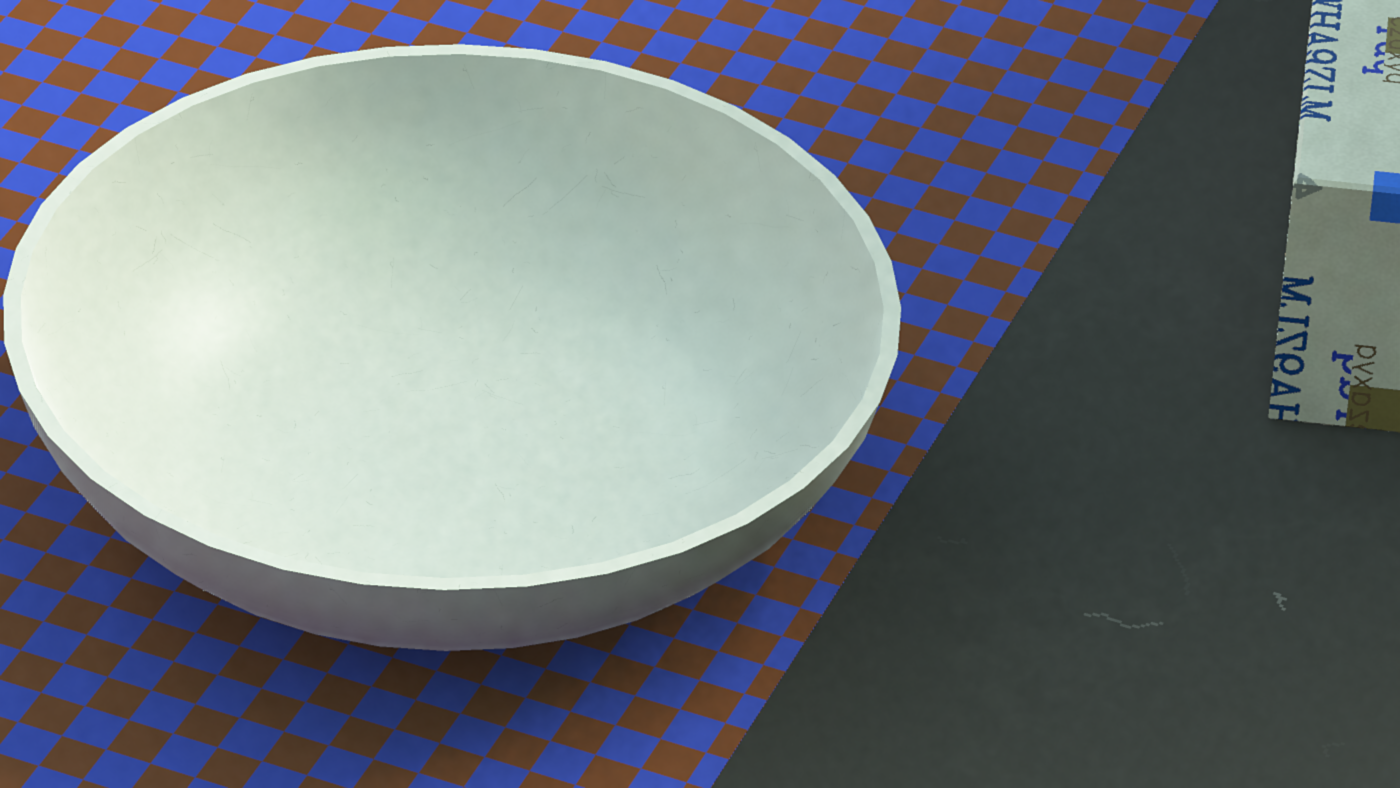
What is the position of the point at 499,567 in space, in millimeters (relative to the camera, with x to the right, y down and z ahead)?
(-35, 30, 1079)

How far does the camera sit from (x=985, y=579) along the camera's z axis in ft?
3.567

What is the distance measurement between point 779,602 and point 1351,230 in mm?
121

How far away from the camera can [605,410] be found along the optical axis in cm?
111.5

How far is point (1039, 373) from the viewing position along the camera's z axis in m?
1.134

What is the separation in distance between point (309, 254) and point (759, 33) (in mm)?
126

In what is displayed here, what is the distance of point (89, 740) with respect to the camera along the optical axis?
1047mm

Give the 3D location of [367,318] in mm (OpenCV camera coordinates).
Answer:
(-60, -14, 1131)

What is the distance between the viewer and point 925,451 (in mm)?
1115

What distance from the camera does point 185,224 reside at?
44.18 inches

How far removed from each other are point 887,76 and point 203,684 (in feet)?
0.722

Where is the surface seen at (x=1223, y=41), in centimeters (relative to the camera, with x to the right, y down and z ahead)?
(10.2, -6.9, 121.9)

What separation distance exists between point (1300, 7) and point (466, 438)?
0.218 metres

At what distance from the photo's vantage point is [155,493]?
3.547 feet

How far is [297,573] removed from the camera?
1019 millimetres

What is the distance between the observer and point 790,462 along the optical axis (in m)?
1.085

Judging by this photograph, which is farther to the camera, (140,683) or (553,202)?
(553,202)

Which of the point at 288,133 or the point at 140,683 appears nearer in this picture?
the point at 140,683

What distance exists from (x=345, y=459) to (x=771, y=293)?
82 millimetres

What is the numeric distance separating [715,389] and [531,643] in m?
0.088
